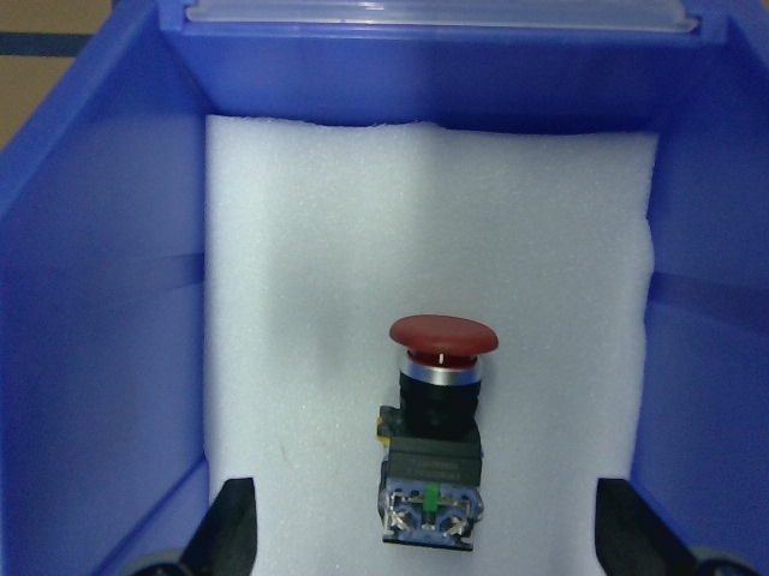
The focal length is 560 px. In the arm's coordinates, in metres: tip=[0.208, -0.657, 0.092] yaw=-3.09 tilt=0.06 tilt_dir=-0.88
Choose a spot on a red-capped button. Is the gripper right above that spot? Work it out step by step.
Red-capped button: pixel (439, 341)
Spot straight below the gripper: (427, 449)
Error right in the picture ~ 0.004 m
Error up in the picture ~ 0.038 m
Picture right, in the arm's axes = (cos(yaw), sin(yaw)) = (cos(-3.09), sin(-3.09)) = (-0.999, -0.052)
Picture up, in the arm's axes = (-sin(yaw), cos(yaw)) = (0.052, -0.999)
Move = error right * picture right + error up * picture up = 0.004 * (-0.999, -0.052) + 0.038 * (0.052, -0.999) = (-0.002, -0.038) m
Target = tip + move = (0.208, -0.657) + (-0.002, -0.038) = (0.206, -0.695) m
Distance to move = sqrt((-0.002)**2 + (-0.038)**2) = 0.038 m
Lined up (within 0.02 m)? 0.038 >= 0.02, so no
